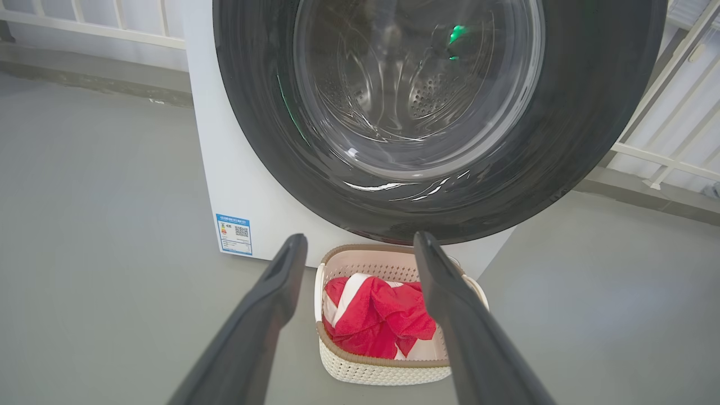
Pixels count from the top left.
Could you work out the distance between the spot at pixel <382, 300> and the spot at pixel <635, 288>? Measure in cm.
Around 108.3 cm, point to point.
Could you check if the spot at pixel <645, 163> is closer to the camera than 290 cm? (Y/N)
Y.
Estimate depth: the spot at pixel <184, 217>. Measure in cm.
64.5 cm or so.
